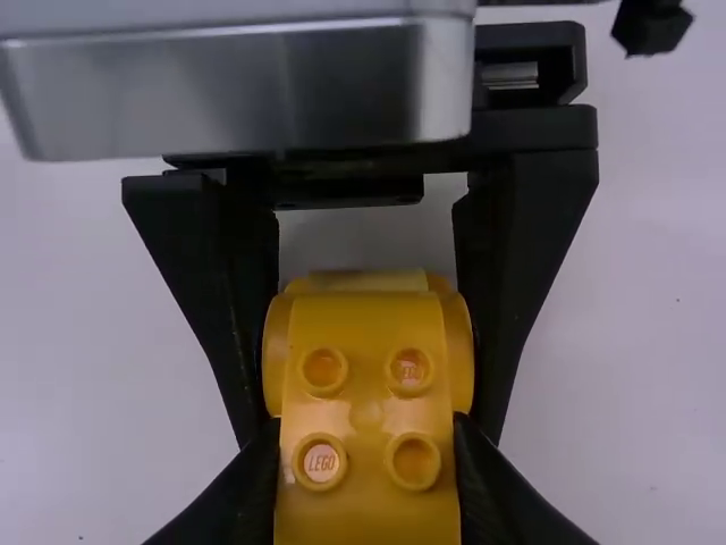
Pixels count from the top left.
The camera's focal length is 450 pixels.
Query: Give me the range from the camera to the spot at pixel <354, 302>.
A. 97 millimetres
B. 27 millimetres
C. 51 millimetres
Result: A. 97 millimetres
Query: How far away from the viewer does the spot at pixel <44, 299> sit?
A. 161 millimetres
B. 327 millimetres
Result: A. 161 millimetres
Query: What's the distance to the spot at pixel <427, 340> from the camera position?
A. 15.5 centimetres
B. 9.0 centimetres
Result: B. 9.0 centimetres
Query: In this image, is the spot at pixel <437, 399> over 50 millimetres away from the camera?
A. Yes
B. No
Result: A. Yes
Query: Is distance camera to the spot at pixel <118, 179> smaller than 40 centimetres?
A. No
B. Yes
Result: B. Yes
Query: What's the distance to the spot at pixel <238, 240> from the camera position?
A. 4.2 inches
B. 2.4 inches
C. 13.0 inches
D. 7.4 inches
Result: A. 4.2 inches
